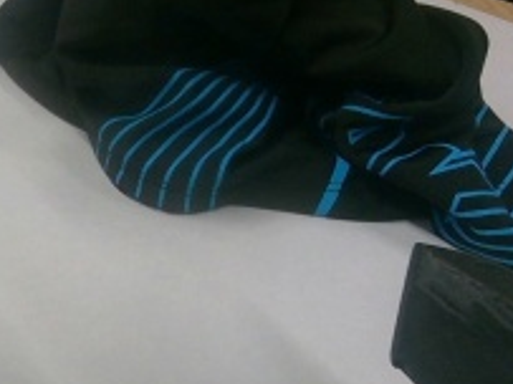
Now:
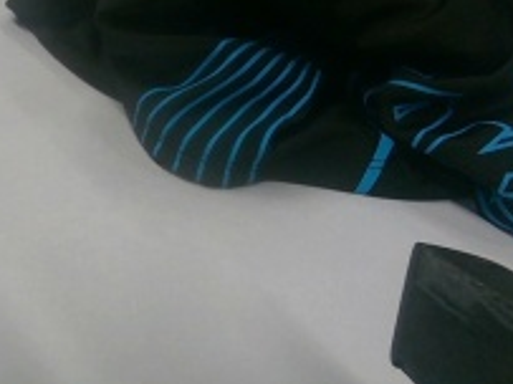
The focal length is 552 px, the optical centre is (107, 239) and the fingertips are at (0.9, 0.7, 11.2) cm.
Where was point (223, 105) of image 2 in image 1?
[182, 133]
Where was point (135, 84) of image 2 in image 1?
[97, 114]
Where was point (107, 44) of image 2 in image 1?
[69, 75]
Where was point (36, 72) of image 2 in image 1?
[3, 103]
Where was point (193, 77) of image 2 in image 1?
[152, 105]
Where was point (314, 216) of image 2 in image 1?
[277, 238]
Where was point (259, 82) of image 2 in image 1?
[216, 109]
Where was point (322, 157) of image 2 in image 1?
[280, 181]
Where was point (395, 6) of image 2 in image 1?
[342, 35]
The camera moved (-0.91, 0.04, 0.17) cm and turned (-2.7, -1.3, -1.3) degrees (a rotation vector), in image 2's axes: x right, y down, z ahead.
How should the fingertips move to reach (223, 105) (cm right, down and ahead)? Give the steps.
Match in image 1: (182, 133)
Lens distortion: small
With the camera's turn undone = (182, 133) rotated by (2.7, 1.3, 1.3) degrees = (198, 107)
Shift in x = 198 - 223 = -25 px
Pixels from centre = 198 - 107 = 91 px
Depth = (focal length · move right - pixels from centre · move ahead) / shift = (552 · (-0.91) - 91 · 0.17) / (-25) = (-502.32 - 15.47) / (-25) = -517.79 / (-25) = 20.7 cm
Right of the camera = (x - centre x) · depth / focal length = (223 - 107) · 20.7 / 552 = 4.3 cm
Down from the camera = (y - centre y) · depth / focal length = (105 - 239) · 20.7 / 552 = -5.0 cm
From the fingertips = (right, down, depth) - fingertips = (4.3, -5.0, 20.7) - (0.9, 0.7, 11.2) = (3.4, -5.7, 9.5) cm
Between the fingers? no
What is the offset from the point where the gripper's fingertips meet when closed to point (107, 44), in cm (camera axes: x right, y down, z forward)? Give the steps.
Match in image 1: (69, 75)
Lens distortion: small
With the camera's turn undone = (69, 75) rotated by (2.7, 1.3, 1.3) degrees = (85, 46)
Shift in x = 85 - 107 = -22 px
Pixels from centre = 85 - 107 = -22 px
Depth = (focal length · move right - pixels from centre · move ahead) / shift = (552 · (-0.91) - (-22) · 0.17) / (-22) = (-502.32 - (-3.74)) / (-22) = -498.58 / (-22) = 22.7 cm
Right of the camera = (x - centre x) · depth / focal length = (107 - 107) · 22.7 / 552 = 0.0 cm
Down from the camera = (y - centre y) · depth / focal length = (44 - 239) · 22.7 / 552 = -8.0 cm
From the fingertips = (right, down, depth) - fingertips = (0.0, -8.0, 22.7) - (0.9, 0.7, 11.2) = (-0.9, -8.7, 11.5) cm
Between the fingers? no
